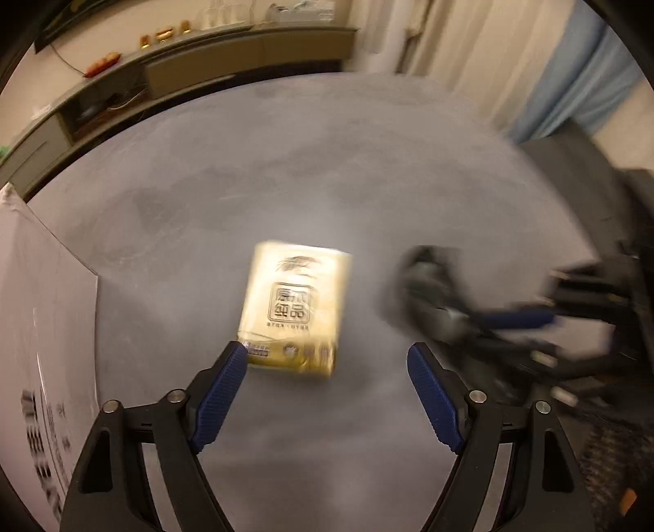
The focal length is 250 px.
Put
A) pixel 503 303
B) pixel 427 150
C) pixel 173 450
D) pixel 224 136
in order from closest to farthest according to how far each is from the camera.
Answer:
pixel 173 450 < pixel 503 303 < pixel 224 136 < pixel 427 150

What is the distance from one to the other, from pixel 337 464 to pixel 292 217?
0.181m

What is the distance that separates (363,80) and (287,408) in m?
0.510

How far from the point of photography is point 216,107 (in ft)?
0.892

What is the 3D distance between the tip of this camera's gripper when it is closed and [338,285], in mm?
33

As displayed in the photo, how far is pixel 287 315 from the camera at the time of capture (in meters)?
0.133

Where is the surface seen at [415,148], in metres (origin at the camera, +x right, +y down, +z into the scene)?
(0.110, -0.159, 0.267)

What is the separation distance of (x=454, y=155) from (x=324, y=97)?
0.673 feet

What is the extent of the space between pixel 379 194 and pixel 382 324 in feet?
0.399

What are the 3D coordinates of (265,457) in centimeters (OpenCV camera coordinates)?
(-3.7, 10.9, 12.1)

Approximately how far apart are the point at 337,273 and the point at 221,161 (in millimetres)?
177

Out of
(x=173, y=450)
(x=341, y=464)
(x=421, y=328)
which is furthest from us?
(x=421, y=328)

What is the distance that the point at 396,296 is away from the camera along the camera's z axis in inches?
6.99

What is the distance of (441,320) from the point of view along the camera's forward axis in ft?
0.488

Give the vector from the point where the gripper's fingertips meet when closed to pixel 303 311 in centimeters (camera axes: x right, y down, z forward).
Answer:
(-1.3, -1.7, 0.4)

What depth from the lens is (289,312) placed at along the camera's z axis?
13.4cm

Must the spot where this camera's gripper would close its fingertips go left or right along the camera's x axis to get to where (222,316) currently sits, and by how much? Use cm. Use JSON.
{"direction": "left", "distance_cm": 6.9}

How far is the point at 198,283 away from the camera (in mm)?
163

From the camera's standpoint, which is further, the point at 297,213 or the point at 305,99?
the point at 305,99

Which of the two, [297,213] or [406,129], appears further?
[406,129]

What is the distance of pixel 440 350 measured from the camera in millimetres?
159

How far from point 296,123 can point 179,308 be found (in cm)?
24.2

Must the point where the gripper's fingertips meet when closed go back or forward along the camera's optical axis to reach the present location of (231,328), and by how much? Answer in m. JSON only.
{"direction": "forward", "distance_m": 0.023}

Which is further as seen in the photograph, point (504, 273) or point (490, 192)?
point (490, 192)

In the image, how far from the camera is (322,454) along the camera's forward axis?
125 mm

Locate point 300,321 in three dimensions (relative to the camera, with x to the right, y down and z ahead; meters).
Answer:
(-0.014, 0.024, 0.132)

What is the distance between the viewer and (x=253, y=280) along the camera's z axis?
0.140m
